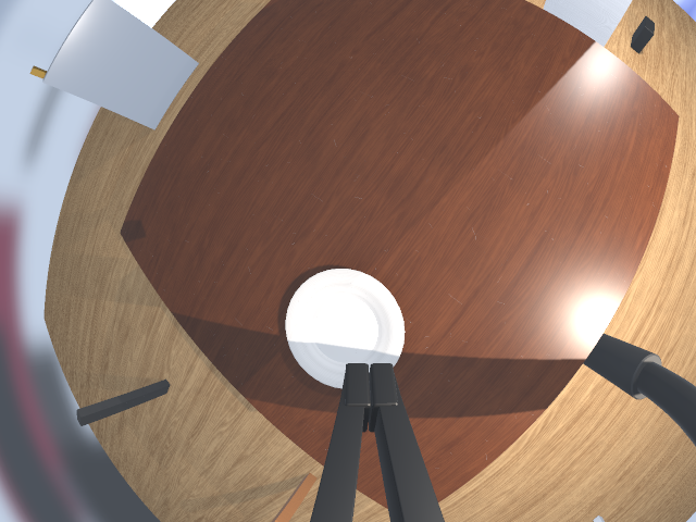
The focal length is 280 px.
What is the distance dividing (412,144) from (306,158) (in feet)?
0.61

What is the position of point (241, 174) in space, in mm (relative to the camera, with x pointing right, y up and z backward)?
(-209, 170, -511)

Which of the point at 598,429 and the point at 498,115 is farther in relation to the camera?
the point at 598,429

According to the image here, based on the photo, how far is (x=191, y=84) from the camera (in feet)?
5.94

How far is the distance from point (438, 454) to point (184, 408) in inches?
83.15

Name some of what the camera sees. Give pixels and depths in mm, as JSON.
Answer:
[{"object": "plate", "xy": [343, 324], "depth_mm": 442}]

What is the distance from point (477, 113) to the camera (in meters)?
0.39

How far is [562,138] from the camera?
348mm

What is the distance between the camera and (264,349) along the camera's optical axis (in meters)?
0.49

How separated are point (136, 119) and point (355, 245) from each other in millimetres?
2462

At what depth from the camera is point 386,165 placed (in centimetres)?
43.3

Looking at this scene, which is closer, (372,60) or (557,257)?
(557,257)

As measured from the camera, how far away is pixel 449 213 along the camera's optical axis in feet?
1.33

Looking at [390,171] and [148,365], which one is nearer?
[390,171]

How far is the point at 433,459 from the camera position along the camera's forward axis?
394 mm

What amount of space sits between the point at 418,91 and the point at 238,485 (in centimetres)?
254.4

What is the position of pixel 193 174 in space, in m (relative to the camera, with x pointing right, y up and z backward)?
(-0.351, 0.196, -0.552)

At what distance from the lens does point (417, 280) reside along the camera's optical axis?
1.364ft
